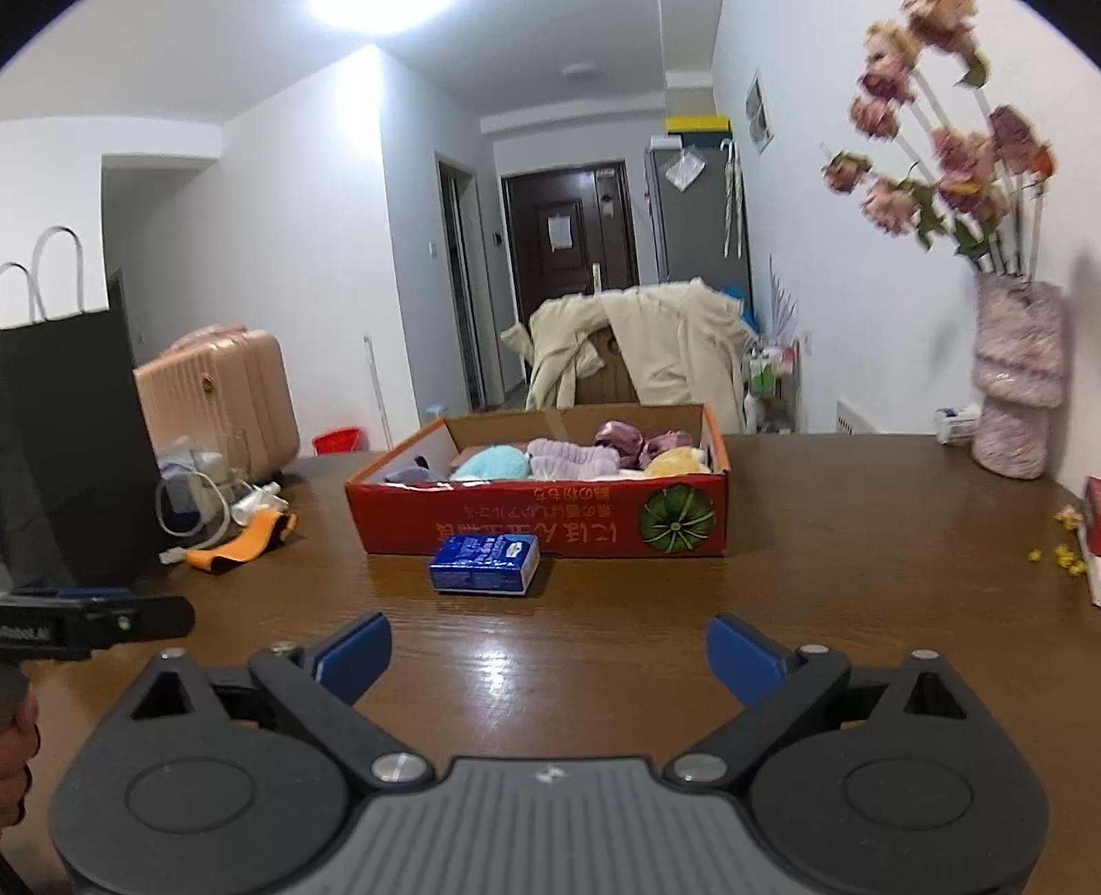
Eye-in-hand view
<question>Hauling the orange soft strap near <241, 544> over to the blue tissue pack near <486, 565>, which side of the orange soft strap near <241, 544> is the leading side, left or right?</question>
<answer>right</answer>
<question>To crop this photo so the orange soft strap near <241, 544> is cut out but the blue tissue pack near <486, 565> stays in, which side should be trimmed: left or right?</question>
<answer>left</answer>
